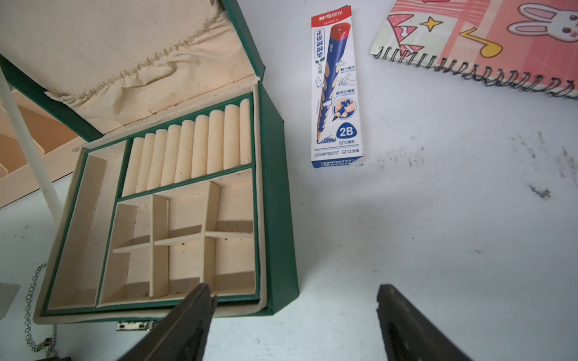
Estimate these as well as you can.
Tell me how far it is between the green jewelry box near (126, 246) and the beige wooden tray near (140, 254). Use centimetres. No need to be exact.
approx 2 cm
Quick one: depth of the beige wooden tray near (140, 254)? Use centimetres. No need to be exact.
Its depth is about 18 cm.
